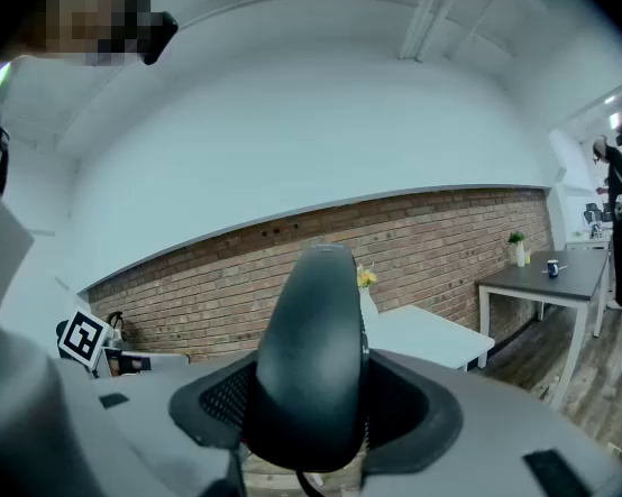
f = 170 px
**Find the distance between point x=456, y=348 and the camera. (in centimetres)**
40.6

**Using depth, how far is point x=456, y=348 from point x=210, y=274, in centimetres?**
125.7

**How far is point x=282, y=184 located from point x=442, y=339, in centimetres?**
99.8

**Camera-wise, point x=442, y=339 or point x=210, y=274, which is closer?**
point x=442, y=339

**Camera-to-point x=261, y=314 range, in centimetres?**
93.0

**the depth at point x=282, y=184, in centimetres?**
85.5

